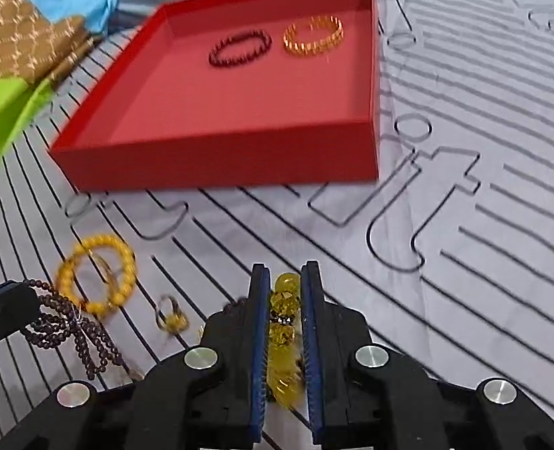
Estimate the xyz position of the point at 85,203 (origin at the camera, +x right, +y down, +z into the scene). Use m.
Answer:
(-0.155, -0.014, 0.311)

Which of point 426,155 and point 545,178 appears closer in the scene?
point 545,178

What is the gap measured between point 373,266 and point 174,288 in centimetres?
11.7

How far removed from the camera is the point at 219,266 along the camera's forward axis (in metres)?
0.245

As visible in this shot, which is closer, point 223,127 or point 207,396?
point 207,396

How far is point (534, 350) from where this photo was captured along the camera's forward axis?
165 mm

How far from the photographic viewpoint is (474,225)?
213mm

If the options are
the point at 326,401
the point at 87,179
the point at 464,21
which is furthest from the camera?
the point at 464,21

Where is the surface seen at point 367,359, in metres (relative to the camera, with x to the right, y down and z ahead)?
(0.017, 0.026, 0.074)

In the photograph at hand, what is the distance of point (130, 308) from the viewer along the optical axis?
24.3cm

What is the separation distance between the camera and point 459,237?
0.696 ft

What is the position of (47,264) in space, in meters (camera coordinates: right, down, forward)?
(-0.176, 0.034, 0.283)

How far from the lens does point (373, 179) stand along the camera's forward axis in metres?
0.247

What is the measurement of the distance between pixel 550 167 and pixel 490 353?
0.412 feet

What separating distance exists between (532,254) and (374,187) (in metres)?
0.103

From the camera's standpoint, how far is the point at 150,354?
0.221 meters

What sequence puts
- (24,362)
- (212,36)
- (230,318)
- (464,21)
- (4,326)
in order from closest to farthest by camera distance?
(230,318), (4,326), (24,362), (464,21), (212,36)

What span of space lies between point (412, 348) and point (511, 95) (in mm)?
201

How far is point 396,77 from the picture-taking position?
30.2 cm

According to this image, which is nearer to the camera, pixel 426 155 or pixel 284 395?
pixel 284 395

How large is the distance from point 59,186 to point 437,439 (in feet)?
1.186

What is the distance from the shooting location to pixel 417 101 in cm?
28.1

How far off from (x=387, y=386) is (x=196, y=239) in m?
0.206
